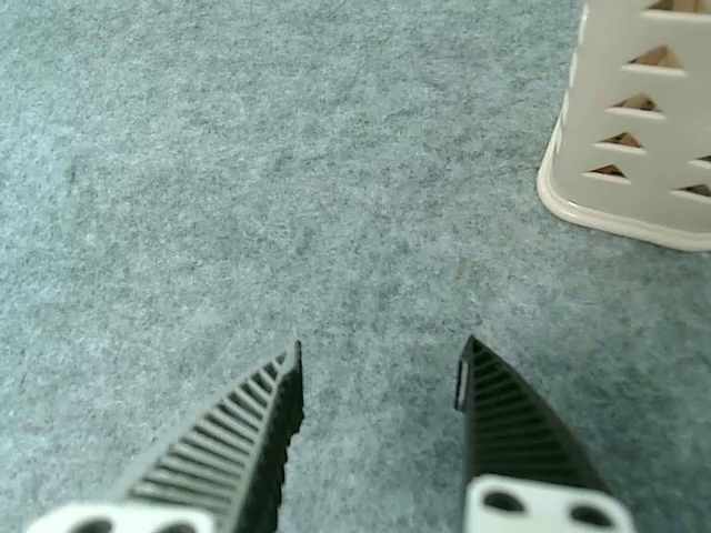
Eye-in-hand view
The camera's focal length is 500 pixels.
depth reading for point (x=262, y=134) - 19.6 centimetres
the basket at (x=622, y=212) camera distance - 15.4 centimetres
estimated 3D distance, the basket at (x=622, y=212) to point (x=241, y=458) - 13.1 centimetres
depth reading for point (x=416, y=124) - 18.7 centimetres
front-most of point (x=551, y=119), point (x=669, y=265) - Point (x=669, y=265)
